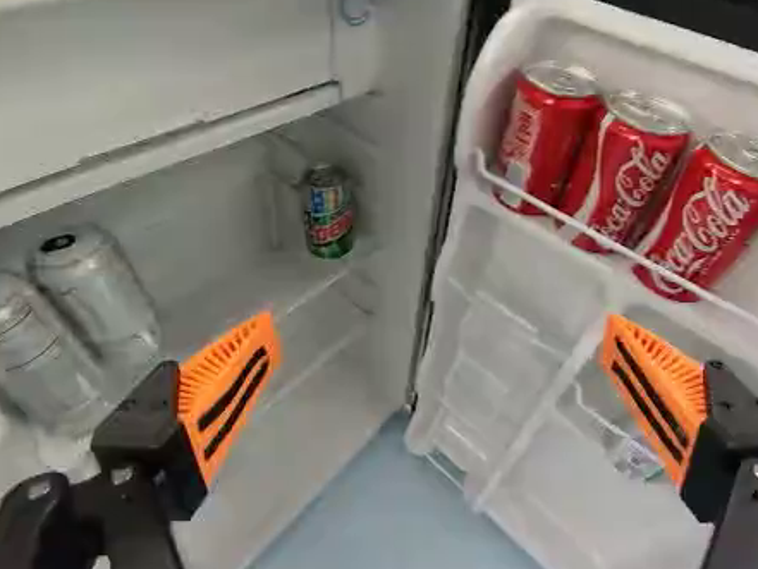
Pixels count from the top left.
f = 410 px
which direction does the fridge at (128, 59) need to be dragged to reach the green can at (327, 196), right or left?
right
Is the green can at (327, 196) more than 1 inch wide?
Yes
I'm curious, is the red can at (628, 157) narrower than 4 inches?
Yes
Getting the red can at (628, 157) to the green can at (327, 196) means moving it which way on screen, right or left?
left
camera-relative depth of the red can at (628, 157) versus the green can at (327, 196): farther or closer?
closer
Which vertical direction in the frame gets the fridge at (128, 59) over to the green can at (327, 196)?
down
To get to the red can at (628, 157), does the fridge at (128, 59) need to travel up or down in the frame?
down
